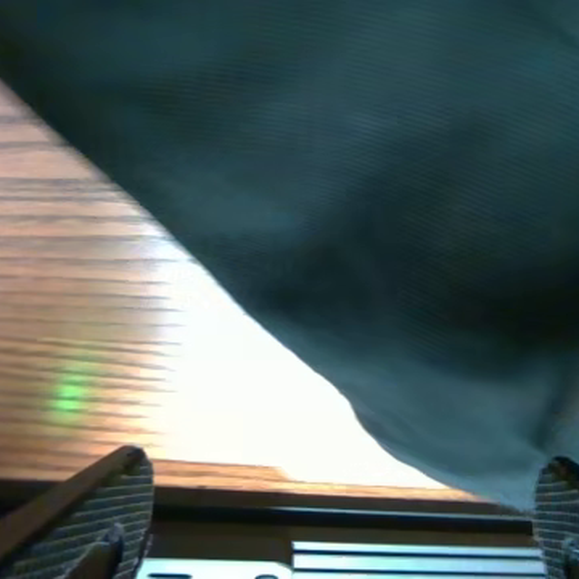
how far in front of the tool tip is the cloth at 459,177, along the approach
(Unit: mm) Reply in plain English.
The cloth at 459,177 lies ahead of the gripper tips, along the gripper axis, by 39 mm.
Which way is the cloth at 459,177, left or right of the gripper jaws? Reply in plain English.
Horizontally, the cloth at 459,177 is offset from the gripper to the right.
